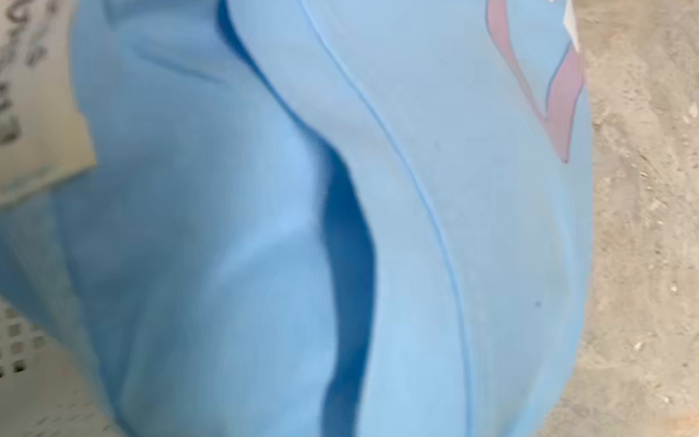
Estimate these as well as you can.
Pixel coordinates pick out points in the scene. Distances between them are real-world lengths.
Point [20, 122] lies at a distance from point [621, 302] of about 298 mm.
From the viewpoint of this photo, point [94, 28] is 71 mm away.
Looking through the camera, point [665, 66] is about 289 mm away.
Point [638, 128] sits 293 mm from the camera.
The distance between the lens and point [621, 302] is 299 mm.
